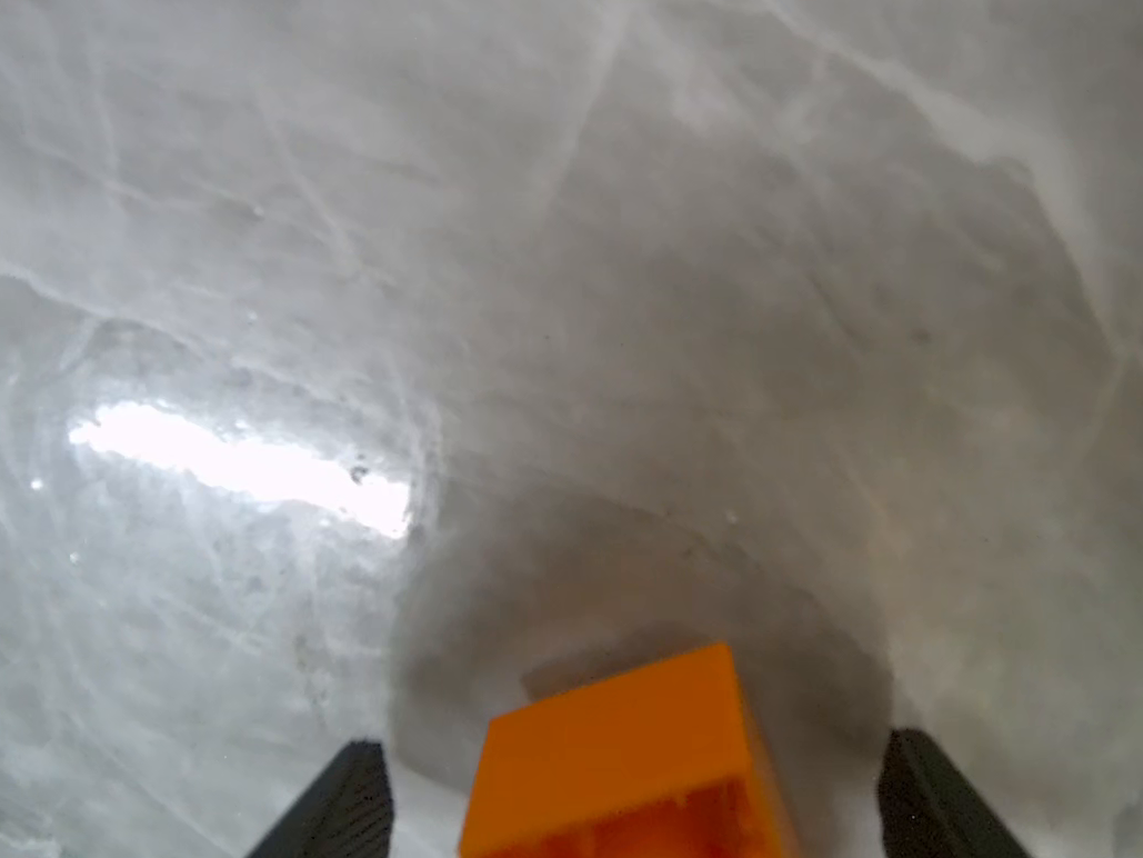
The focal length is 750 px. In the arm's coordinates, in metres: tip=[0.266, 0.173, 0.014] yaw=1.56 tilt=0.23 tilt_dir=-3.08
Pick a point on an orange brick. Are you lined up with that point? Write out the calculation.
Orange brick: at (629, 801)
Where the gripper would land: (620, 785)
Offset right in the image: about 0.001 m
Offset up in the image: about 0.010 m, after correcting for the viewing angle (in raw pixels, the point is below the landing spot)
Image right, in the arm's axes = (cos(yaw), sin(yaw)) = (cos(1.56), sin(1.56)) = (0.011, 1.000)
Image up, in the arm's axes = (-sin(yaw), cos(yaw)) = (-1.000, 0.011)
Move = offset right * image right + offset up * image up = 0.001 * (0.011, 1.000) + 0.010 * (-1.000, 0.011) = (-0.010, 0.001) m
New position = tip + move = (0.266, 0.173) + (-0.010, 0.001) = (0.256, 0.174) m
Length of the move = sqrt((-0.010)^2 + 0.001^2) = 0.010 m
Lined up (within 0.02 m)? 0.010 < 0.02, so yes
